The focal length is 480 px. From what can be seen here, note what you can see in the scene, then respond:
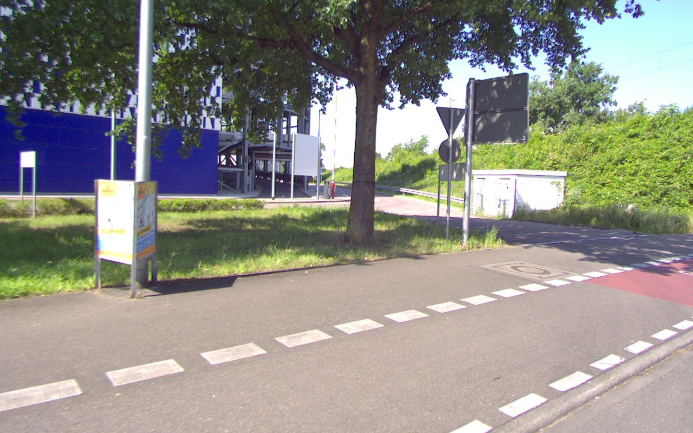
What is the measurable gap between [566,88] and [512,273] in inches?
2756

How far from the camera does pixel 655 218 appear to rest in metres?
17.7

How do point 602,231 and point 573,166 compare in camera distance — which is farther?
point 573,166

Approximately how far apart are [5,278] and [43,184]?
82.5 ft

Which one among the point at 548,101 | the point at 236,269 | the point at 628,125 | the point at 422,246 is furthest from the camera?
the point at 548,101

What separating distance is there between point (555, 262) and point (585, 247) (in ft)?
9.76

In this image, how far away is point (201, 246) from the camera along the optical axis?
10.3m

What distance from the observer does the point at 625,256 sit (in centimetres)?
1065

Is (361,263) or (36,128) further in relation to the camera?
(36,128)

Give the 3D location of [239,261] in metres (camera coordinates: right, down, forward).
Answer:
(-1.85, 0.74, 8.25)

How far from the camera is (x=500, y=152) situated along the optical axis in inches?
1925

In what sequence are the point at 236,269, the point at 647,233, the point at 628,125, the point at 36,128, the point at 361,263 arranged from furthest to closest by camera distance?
the point at 628,125 → the point at 36,128 → the point at 647,233 → the point at 361,263 → the point at 236,269

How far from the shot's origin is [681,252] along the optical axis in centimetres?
1201

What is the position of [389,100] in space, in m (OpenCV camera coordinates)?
(1.59, -4.07, 17.19)

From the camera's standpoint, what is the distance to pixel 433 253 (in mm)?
9405

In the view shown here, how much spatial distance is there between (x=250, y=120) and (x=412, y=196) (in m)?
28.8

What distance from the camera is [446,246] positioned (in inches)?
406

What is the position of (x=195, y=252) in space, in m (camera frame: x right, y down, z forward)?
(-3.10, 0.70, 9.75)

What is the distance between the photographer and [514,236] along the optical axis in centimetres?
1365

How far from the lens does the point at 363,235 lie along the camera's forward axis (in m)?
11.1

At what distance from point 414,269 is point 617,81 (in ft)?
246

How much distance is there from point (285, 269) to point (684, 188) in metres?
23.6
